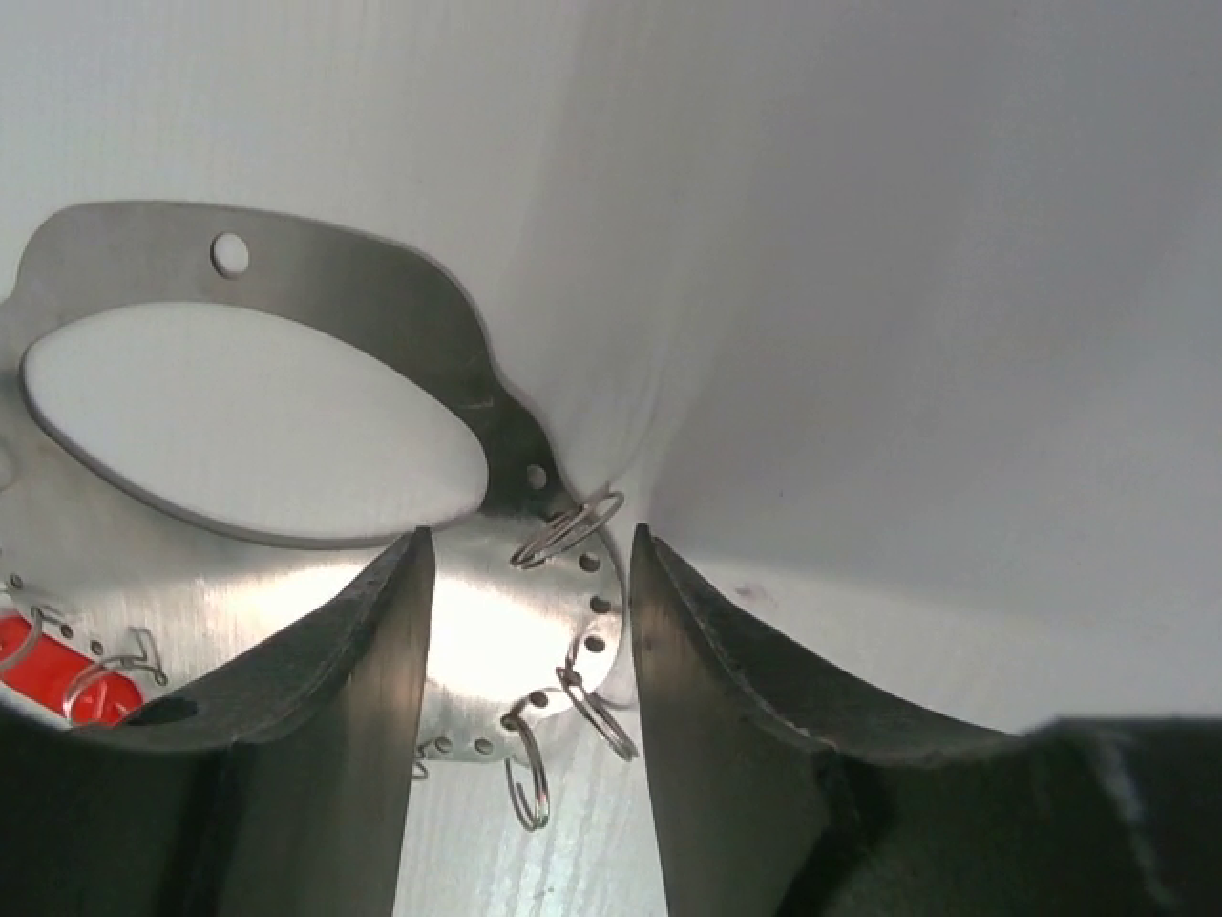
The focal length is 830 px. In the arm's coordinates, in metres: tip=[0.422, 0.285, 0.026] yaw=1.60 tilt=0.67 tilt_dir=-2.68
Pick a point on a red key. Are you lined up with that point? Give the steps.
Red key: pixel (39, 677)
Spot straight below the gripper: (549, 527)
Error right in the picture ≈ -0.139 m
Error up in the picture ≈ -0.058 m
Picture right, in the arm's axes = (cos(yaw), sin(yaw)) = (cos(1.60), sin(1.60)) = (-0.029, 1.000)
Picture up, in the arm's axes = (-sin(yaw), cos(yaw)) = (-1.000, -0.029)
Move = error right × picture right + error up × picture up = -0.139 × (-0.029, 1.000) + (-0.058) × (-1.000, -0.029) = (0.062, -0.137) m
Target = tip + move = (0.422, 0.285) + (0.062, -0.137) = (0.484, 0.148) m
Distance to move = √(0.062² + (-0.137)²) = 0.150 m
Lined up (within 0.02 m)? 0.150 ≥ 0.02, so no
